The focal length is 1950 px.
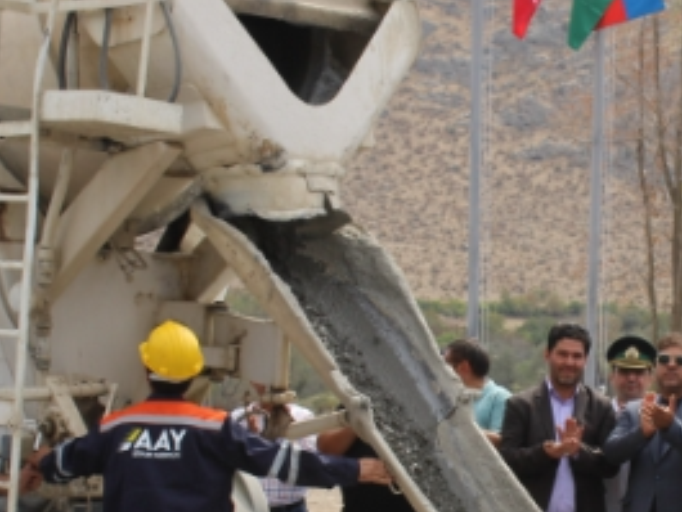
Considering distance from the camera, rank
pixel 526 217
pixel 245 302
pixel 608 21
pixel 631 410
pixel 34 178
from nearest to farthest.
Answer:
pixel 34 178 → pixel 631 410 → pixel 608 21 → pixel 245 302 → pixel 526 217

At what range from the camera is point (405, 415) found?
25.8ft

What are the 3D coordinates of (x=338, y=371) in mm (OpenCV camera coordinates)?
(-10, 458, 7711)

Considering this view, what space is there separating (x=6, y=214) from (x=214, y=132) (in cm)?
103

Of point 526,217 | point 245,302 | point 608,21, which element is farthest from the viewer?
point 526,217

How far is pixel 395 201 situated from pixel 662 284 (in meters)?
8.82

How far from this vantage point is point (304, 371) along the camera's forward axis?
2719 centimetres

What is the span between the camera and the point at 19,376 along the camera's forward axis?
7.67m

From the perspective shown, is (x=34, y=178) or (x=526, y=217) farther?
(x=526, y=217)

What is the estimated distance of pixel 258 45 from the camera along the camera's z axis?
329 inches

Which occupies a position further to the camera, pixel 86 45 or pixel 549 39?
pixel 549 39

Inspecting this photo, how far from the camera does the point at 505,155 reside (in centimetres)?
5486

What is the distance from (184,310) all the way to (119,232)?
1.55ft

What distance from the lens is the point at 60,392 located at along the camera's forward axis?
797 centimetres

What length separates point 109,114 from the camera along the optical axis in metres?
7.57

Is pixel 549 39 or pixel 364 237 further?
pixel 549 39

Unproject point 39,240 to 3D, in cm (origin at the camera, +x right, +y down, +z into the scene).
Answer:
(-122, -6, 809)

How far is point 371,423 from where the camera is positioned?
7586mm

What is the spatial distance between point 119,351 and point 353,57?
5.31 ft

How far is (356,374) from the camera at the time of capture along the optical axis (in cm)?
786

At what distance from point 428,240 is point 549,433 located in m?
39.0

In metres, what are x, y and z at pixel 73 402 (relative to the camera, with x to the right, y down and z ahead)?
(-1.09, 0.60, 8.04)

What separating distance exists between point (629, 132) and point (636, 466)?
1756 cm
